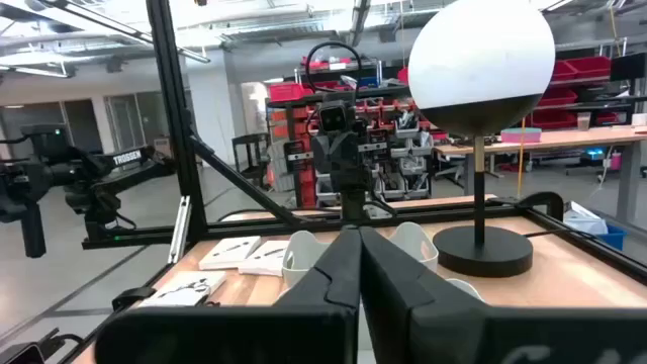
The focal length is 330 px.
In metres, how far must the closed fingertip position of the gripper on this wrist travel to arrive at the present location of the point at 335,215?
0.665

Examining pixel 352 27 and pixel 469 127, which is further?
pixel 352 27

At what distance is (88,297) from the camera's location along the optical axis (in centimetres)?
214.9

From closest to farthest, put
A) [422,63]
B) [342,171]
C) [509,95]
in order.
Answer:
[509,95] → [422,63] → [342,171]

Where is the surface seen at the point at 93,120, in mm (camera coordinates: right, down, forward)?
(-3533, -956, 4925)

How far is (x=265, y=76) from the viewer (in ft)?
16.467

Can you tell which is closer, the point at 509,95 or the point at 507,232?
the point at 509,95

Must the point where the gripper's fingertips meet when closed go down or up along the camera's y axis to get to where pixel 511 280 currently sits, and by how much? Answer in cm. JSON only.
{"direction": "down", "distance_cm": 12.0}

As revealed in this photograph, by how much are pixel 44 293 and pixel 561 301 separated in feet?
9.818

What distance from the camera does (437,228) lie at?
2.216 feet

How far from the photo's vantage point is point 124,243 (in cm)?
75.3

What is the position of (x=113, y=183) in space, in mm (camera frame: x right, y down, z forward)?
(-476, 0, 728)

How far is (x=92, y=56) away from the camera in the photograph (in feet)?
15.350

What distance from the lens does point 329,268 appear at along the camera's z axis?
0.241ft

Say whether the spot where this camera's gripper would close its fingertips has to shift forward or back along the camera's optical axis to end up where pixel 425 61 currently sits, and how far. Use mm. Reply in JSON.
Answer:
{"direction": "forward", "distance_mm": 349}

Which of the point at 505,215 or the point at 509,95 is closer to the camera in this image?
the point at 509,95

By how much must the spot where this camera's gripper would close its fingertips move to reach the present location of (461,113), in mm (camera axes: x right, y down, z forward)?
(179, -116, 346)

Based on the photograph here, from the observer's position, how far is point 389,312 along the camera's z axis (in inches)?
2.69

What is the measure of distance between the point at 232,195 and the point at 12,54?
392.7 cm

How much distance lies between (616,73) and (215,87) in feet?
16.054

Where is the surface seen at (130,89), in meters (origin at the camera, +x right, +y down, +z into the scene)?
(-2.982, -1.443, 4.964)

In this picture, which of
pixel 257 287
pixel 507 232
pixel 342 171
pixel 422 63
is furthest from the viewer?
pixel 342 171

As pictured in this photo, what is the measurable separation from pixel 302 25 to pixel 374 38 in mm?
1042

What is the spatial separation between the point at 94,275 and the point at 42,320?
0.549 meters

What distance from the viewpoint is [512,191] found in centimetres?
306.4

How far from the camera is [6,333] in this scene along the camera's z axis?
6.081 ft

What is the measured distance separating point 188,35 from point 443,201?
4971mm
